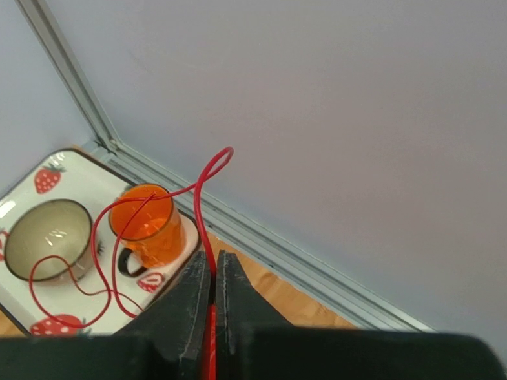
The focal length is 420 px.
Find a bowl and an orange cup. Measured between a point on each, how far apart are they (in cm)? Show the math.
Bowl: at (51, 239), depth ≈ 60.8 cm
Orange cup: at (144, 223), depth ≈ 58.2 cm
Difference in the image plane ≈ 14.3 cm
Depth difference = 60.8 − 58.2 = 2.6 cm
Distance = √(difference in the image plane² + depth difference²) = √(14.3² + 2.6²) = 14.5 cm
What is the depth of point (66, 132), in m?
0.746
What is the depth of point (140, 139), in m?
0.722
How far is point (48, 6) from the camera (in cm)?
58.0
